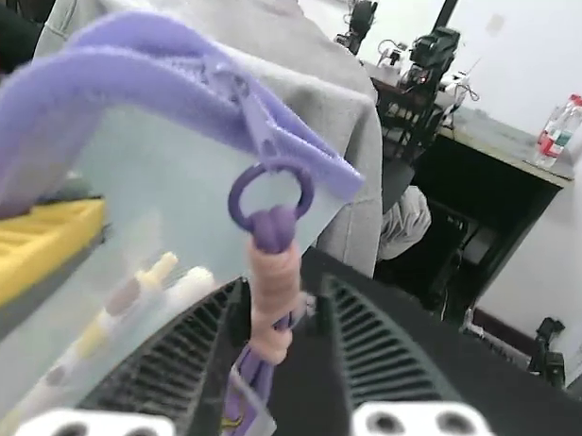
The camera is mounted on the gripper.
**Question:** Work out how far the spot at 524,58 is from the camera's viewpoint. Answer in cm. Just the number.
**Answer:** 155.0

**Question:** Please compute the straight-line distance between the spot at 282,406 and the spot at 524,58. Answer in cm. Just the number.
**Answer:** 167.7

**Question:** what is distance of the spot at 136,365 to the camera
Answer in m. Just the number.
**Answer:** 0.091

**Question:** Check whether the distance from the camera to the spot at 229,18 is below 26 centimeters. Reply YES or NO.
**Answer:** NO

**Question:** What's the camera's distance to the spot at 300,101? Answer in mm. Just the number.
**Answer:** 544

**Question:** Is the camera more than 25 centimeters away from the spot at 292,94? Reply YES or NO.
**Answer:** YES

